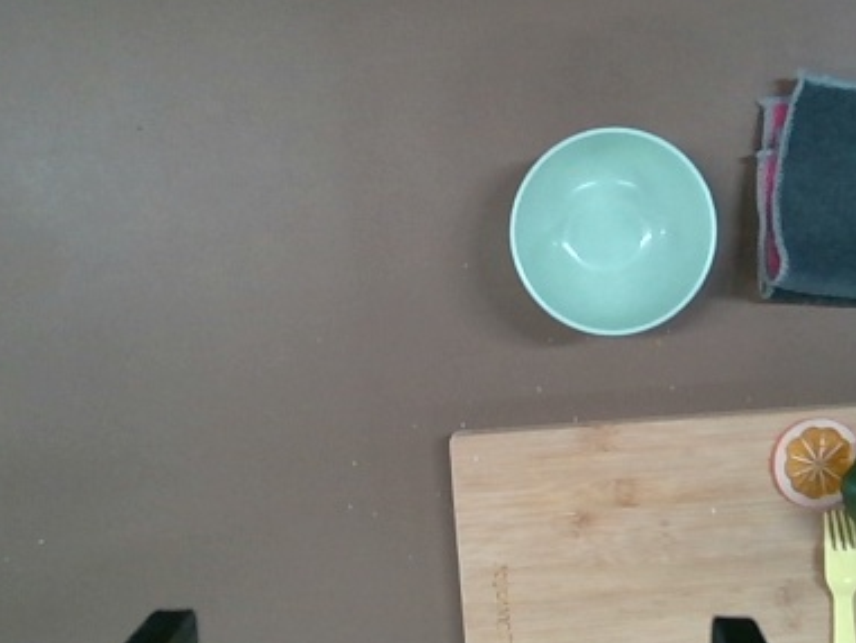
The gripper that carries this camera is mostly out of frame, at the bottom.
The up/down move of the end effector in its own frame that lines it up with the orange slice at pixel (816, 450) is 7 centimetres down.
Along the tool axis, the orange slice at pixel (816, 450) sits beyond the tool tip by 38 centimetres.
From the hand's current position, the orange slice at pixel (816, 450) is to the right.
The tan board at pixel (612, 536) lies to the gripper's right.
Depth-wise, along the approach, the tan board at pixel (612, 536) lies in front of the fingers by 38 centimetres.
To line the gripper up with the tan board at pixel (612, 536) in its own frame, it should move 7 centimetres right and 12 centimetres down.
